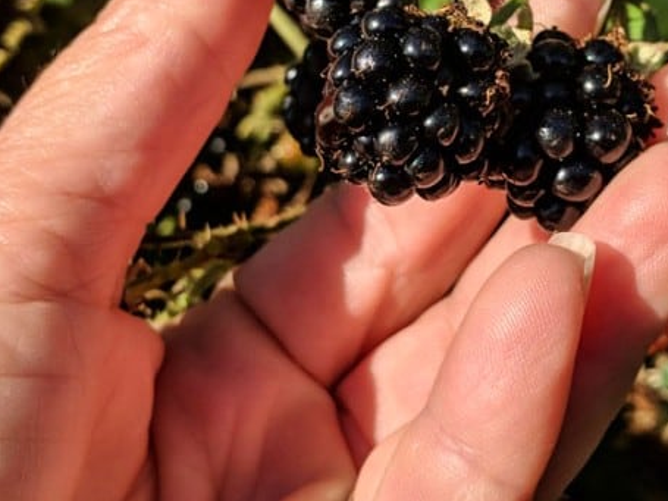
> Guess how far the cluster of blackberries at <430, 65> is from the lens. Report lengths in cm. Tell me briefly.
Maybe 17.3 centimeters.
> How far back is point <146, 100> relative to the blackberry at <570, 127>, as seen by the camera (cm)? Tell me briefly.
Approximately 2.8 centimeters.
> Distance between the blackberry at <570, 127> and the cluster of blackberries at <430, 65> please
Report lengths in cm. Tell me briefly.
Straight line: 2.1 centimeters.
> What distance is point <110, 166> from the camera at (cm)? Tell me briefly.
I'd say 21.1 centimeters.
> Please report the distance between the lens and point <502, 363>. Report lengths in cm. Tell me briefly.
18.5 centimeters, roughly.
